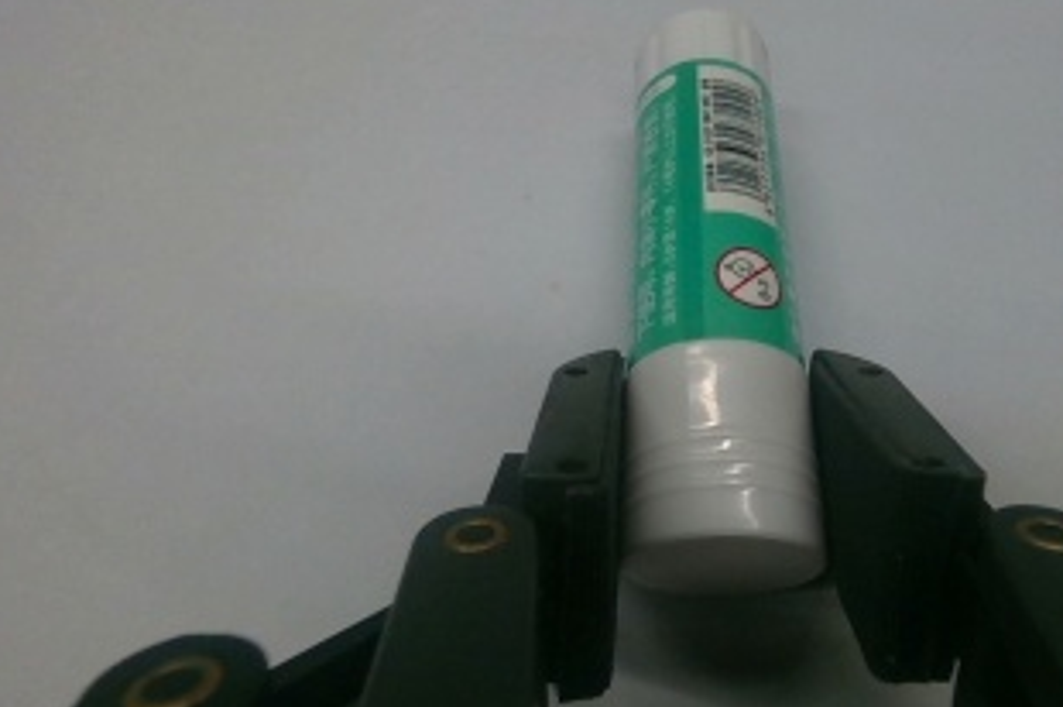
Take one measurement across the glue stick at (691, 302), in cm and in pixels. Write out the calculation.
Actual size ≈ 2.0 cm
Endpoints: (636, 302), (793, 302)
Apparent size = 793 − 636 = 157 px
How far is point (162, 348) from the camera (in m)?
0.122
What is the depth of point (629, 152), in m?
0.148
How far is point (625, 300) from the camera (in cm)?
12.9
